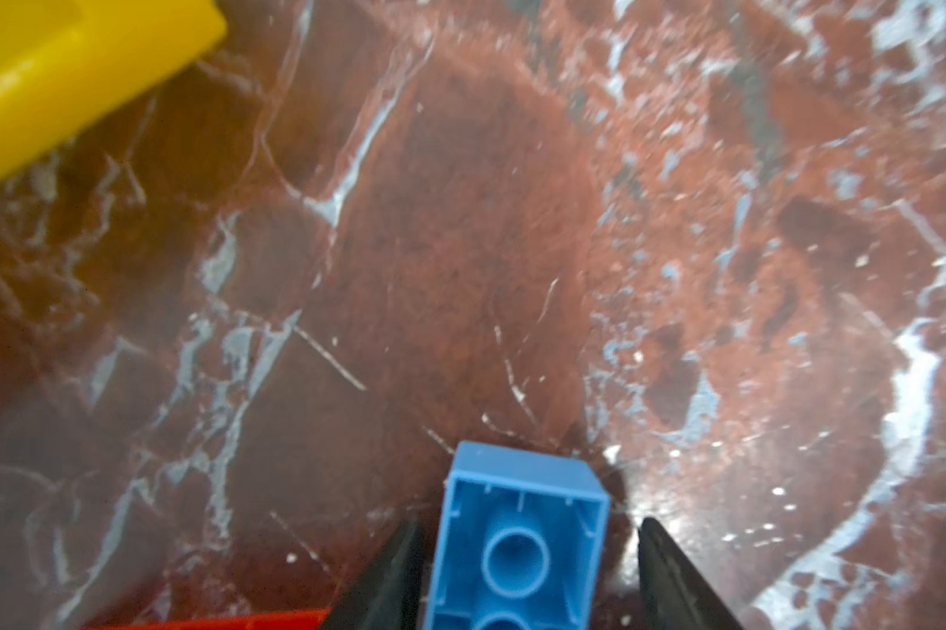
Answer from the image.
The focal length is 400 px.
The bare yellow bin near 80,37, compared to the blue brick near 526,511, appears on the left side in the image.
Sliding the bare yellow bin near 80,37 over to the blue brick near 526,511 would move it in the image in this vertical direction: down.
